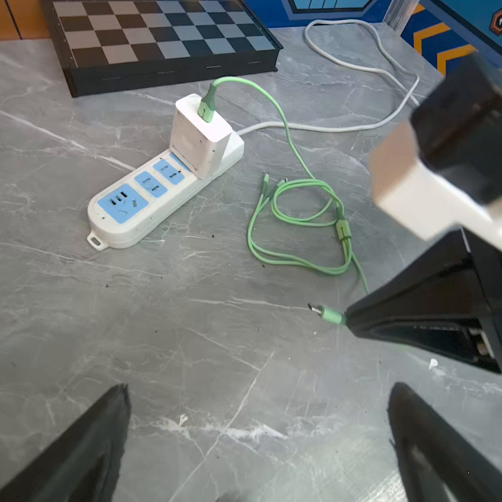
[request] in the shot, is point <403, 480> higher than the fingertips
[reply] No.
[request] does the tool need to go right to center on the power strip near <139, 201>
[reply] no
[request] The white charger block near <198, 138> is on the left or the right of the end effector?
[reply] Left, judging by the image.
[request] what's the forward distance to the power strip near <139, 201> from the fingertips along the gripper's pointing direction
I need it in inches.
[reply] Close to 8.2 in.
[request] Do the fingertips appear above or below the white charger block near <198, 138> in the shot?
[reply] In the shot, the fingertips are below the white charger block near <198, 138>.
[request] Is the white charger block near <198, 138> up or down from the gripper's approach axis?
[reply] The gripper should go up.
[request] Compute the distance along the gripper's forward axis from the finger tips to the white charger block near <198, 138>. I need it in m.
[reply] 0.229 m forward.
